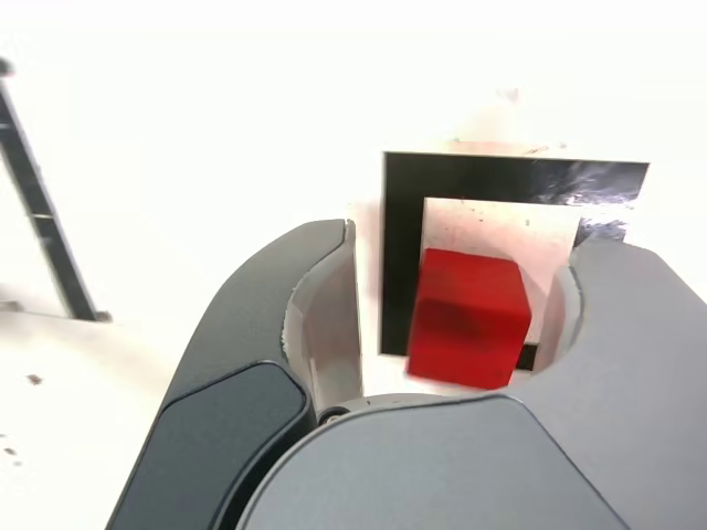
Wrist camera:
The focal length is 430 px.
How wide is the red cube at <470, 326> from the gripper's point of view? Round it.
4 centimeters or so.

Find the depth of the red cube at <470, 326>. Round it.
16 centimeters.

